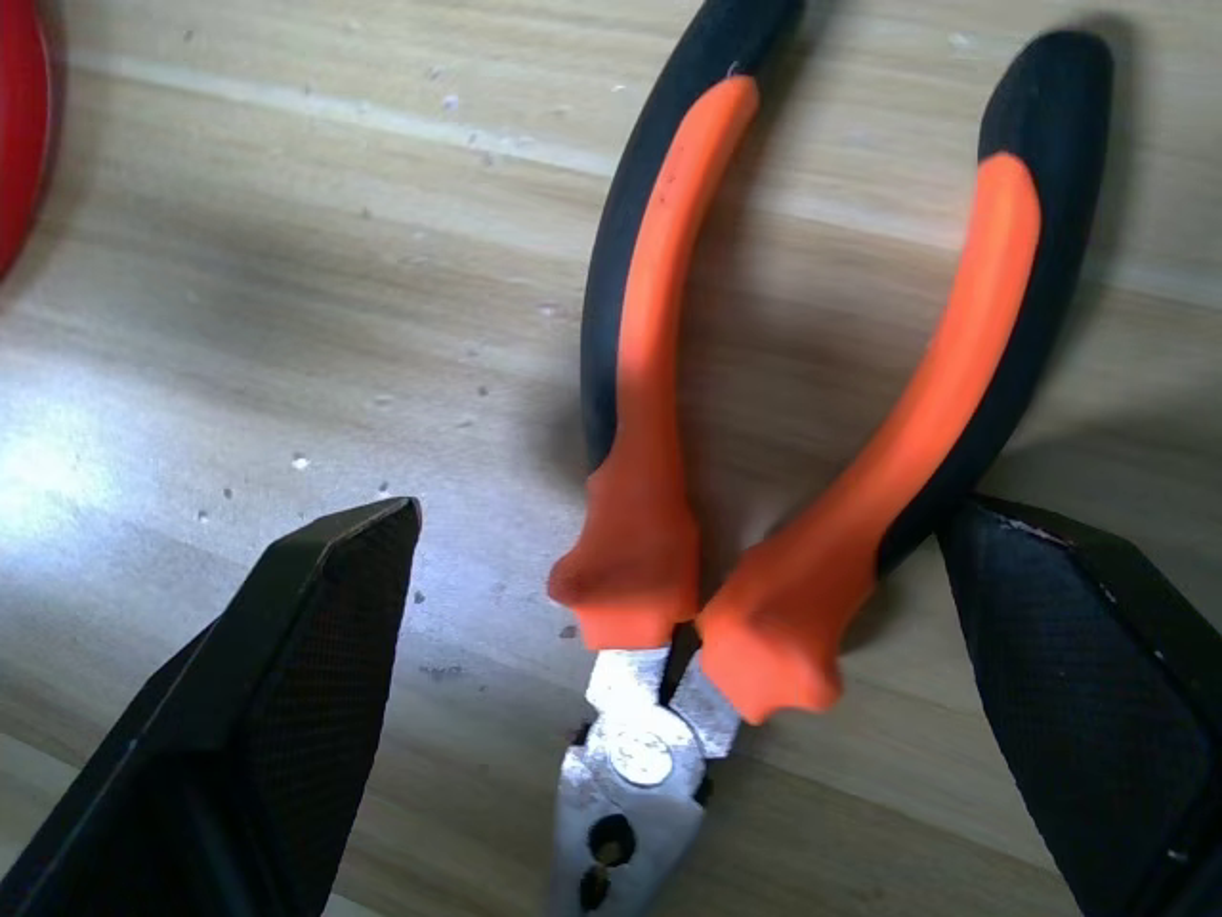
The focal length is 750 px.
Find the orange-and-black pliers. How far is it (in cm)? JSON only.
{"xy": [631, 803], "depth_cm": 10.5}
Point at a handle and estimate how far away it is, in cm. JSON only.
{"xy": [774, 625], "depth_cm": 9.1}
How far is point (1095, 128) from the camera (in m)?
0.086
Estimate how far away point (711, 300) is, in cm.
10.6
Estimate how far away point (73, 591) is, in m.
0.149
